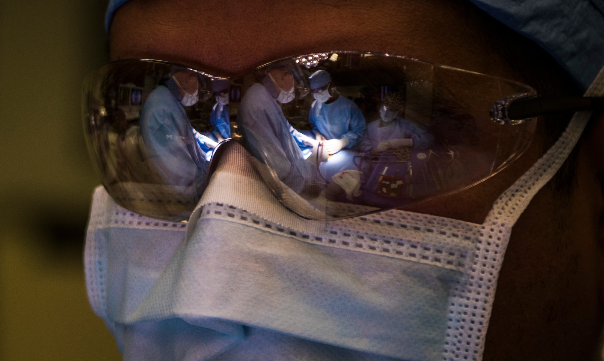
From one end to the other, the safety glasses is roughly 15.5 cm.
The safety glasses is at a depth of 18.1 cm.
